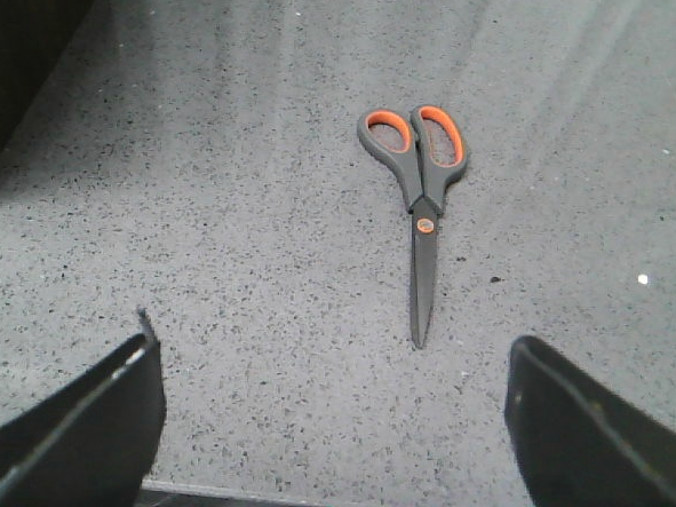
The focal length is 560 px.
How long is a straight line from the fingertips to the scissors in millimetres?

The separation between the fingertips and the scissors measures 273 mm.

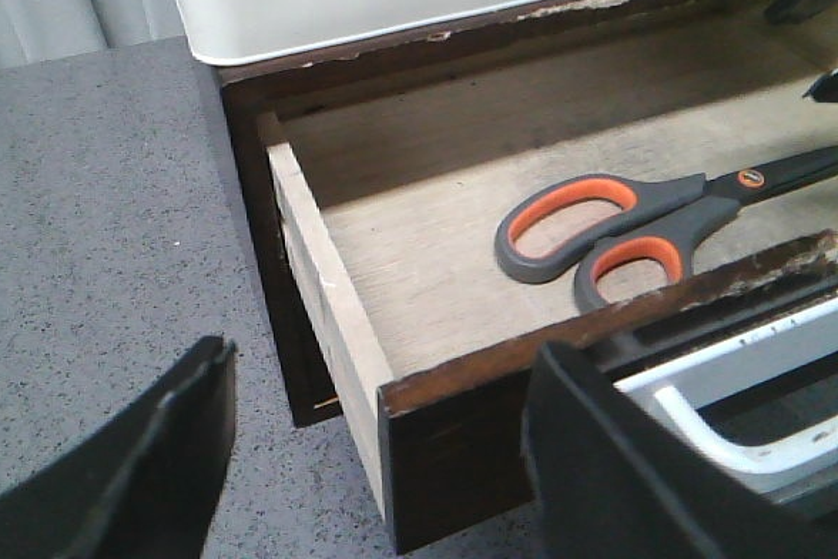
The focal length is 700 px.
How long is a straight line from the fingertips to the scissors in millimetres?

The separation between the fingertips and the scissors measures 213 mm.

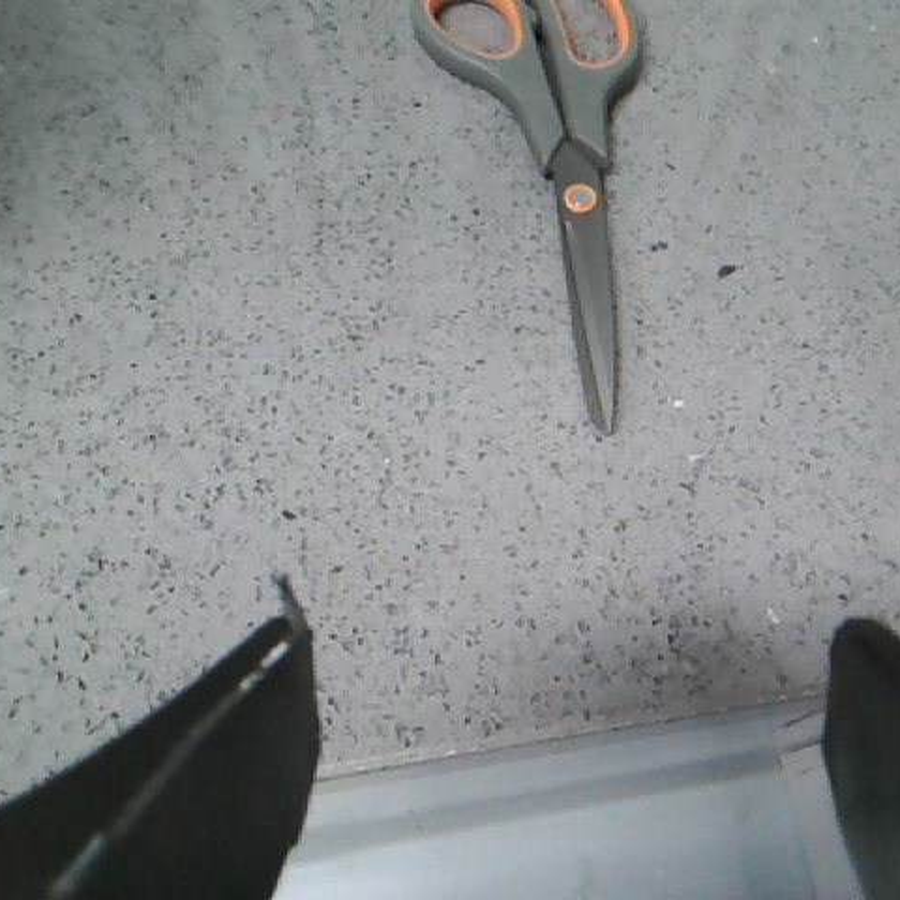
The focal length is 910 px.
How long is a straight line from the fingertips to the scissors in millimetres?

The separation between the fingertips and the scissors measures 246 mm.

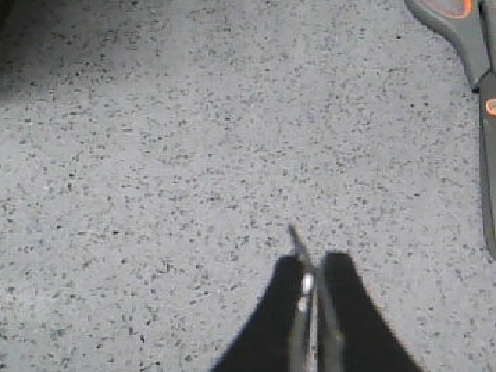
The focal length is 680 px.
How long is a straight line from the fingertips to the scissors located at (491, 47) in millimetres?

The separation between the fingertips and the scissors located at (491, 47) measures 273 mm.

